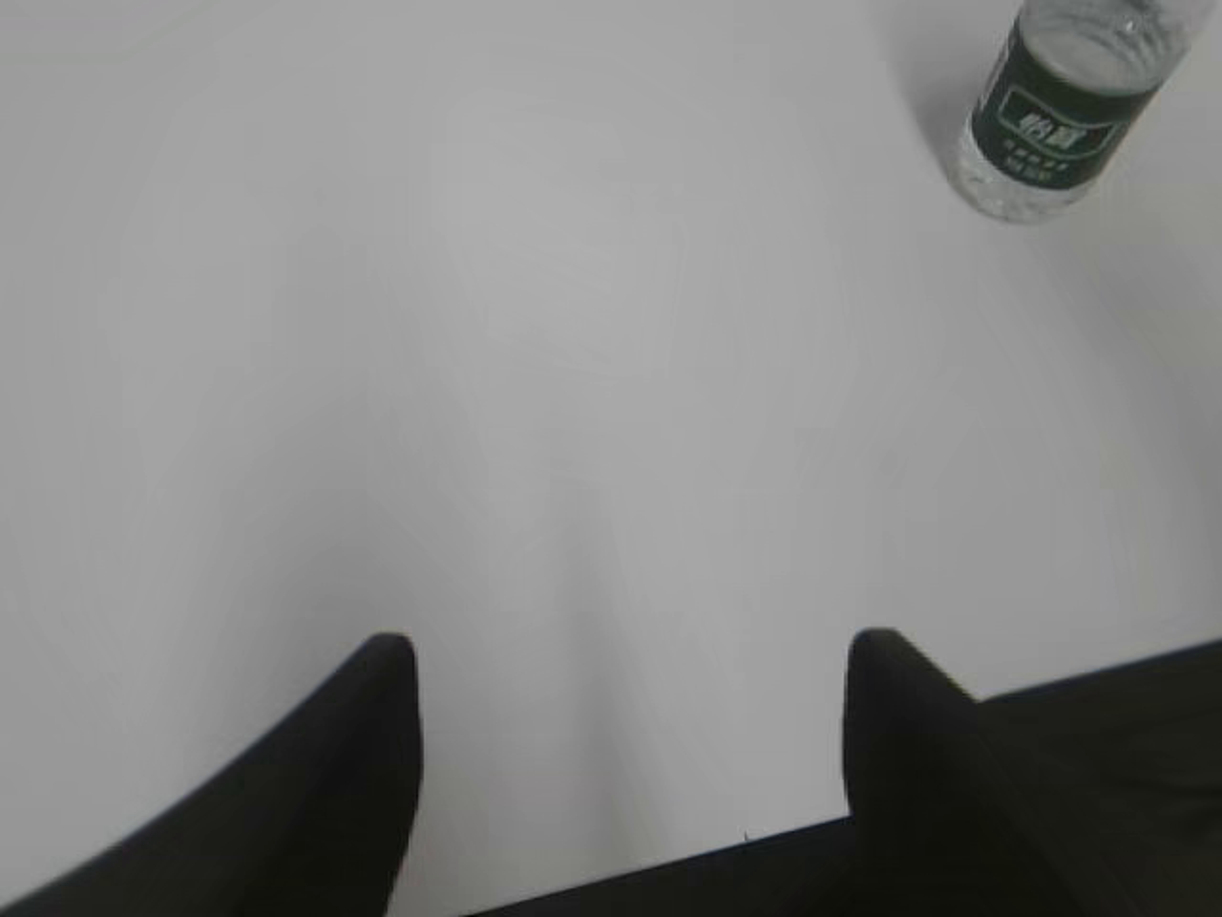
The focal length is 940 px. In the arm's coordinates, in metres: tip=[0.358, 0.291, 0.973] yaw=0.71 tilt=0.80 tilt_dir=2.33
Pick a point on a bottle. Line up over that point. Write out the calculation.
Bottle: at (1054, 106)
Going straight down, the gripper lands at: (650, 805)
Error right in the image ≈ 0.150 m
Error up in the image ≈ 0.235 m
Image right, in the arm's axes = (cos(yaw), sin(yaw)) = (cos(0.71), sin(0.71)) = (0.758, 0.652)
Image up, in the arm's axes = (-sin(yaw), cos(yaw)) = (-0.652, 0.758)
Move = error right × image right + error up × image up = 0.150 × (0.758, 0.652) + 0.235 × (-0.652, 0.758) = (-0.040, 0.276) m
Target = tip + move = (0.358, 0.291) + (-0.040, 0.276) = (0.318, 0.567) m
Distance to move = √((-0.040)² + 0.276²) = 0.279 m
Lined up to begin with (within 0.02 m)? 0.279 ≥ 0.02, so no
